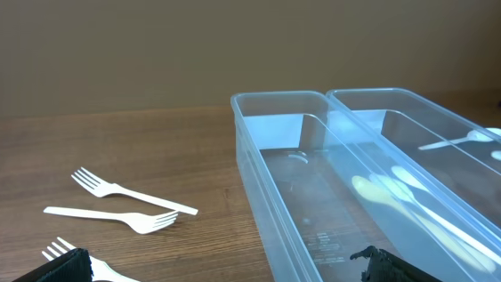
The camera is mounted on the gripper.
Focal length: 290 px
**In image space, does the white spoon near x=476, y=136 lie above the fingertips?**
Yes.

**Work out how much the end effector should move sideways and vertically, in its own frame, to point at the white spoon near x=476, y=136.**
Right 10.9 in, down 1.8 in.

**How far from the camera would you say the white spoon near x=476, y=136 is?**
12.7 in.

